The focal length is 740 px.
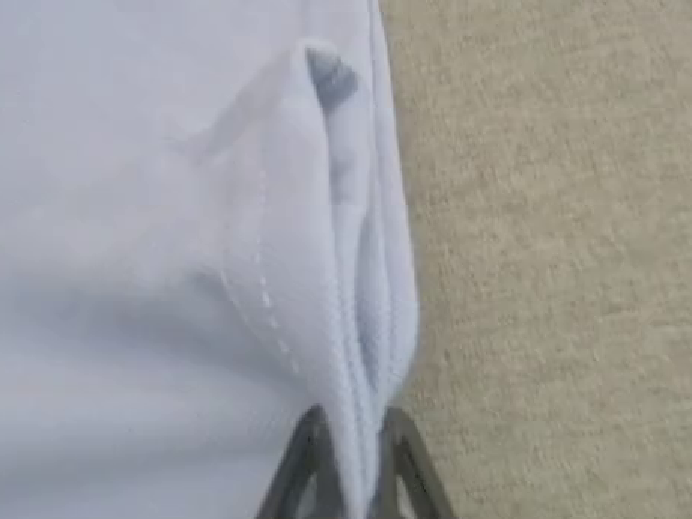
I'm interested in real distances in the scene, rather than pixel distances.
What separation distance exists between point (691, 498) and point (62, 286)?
0.14 m

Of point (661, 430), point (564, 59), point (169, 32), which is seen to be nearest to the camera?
point (661, 430)

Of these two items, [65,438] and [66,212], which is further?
[66,212]

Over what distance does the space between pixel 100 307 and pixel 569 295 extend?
0.346ft

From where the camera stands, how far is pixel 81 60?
0.723ft

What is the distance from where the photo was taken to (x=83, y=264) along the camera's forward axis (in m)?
0.17

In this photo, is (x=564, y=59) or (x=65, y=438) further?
(x=564, y=59)

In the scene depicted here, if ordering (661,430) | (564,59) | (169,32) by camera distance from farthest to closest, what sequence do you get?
(169,32), (564,59), (661,430)

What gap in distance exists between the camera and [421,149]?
193 millimetres

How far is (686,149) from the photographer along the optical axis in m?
0.18

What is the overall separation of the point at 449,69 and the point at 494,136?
0.03 metres

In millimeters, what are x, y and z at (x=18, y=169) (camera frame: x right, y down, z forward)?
(-88, -24, 204)

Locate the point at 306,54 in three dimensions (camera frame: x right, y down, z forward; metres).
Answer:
(-0.009, -0.047, 0.179)

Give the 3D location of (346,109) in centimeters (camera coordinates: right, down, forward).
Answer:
(0.0, -3.5, 18.1)

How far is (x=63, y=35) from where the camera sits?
227mm

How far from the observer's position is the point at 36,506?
157mm

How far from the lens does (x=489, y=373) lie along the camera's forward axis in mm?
161

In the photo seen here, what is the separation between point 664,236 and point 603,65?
5.1cm

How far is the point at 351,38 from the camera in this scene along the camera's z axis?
206 millimetres

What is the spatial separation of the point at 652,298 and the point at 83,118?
0.15 metres

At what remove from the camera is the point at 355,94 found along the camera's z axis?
18.7 centimetres

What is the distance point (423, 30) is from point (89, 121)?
9.5 centimetres

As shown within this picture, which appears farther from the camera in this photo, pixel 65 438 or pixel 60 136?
pixel 60 136
